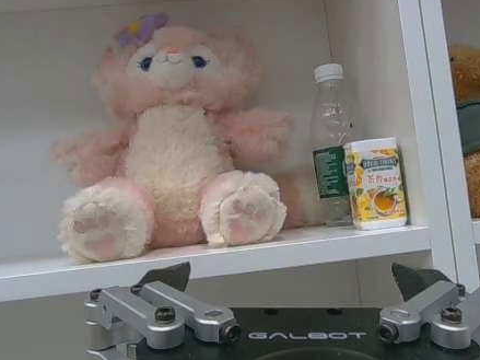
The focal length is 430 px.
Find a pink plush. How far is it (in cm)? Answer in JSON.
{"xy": [174, 142], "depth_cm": 43.3}
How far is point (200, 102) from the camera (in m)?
0.461
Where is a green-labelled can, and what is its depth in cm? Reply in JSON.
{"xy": [374, 182], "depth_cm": 37.8}
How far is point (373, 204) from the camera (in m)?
0.376
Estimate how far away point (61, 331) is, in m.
0.538
